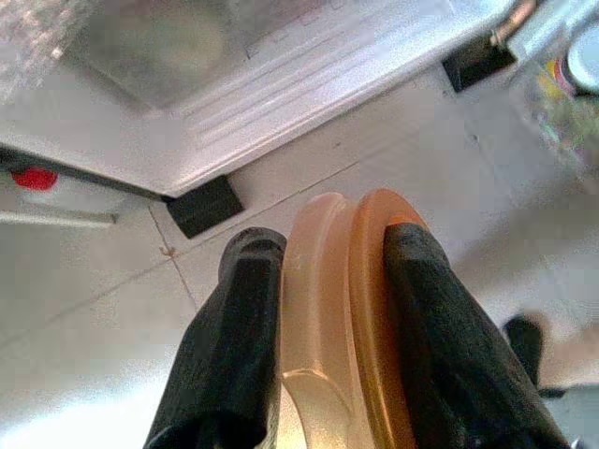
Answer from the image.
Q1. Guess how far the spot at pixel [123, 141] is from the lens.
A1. 43.4 centimetres.

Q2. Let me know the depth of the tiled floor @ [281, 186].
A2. 61.7 centimetres.

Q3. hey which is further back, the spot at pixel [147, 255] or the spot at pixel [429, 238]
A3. The spot at pixel [147, 255].

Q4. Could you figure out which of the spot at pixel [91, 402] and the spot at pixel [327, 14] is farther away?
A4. The spot at pixel [91, 402].

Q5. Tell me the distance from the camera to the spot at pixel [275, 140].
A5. 54.1 centimetres.

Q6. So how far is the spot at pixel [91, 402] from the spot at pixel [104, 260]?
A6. 25.0 centimetres.

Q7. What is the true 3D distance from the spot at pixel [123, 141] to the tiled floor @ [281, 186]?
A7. 25.2 centimetres.

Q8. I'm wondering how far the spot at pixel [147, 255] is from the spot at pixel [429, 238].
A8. 63.1 centimetres.

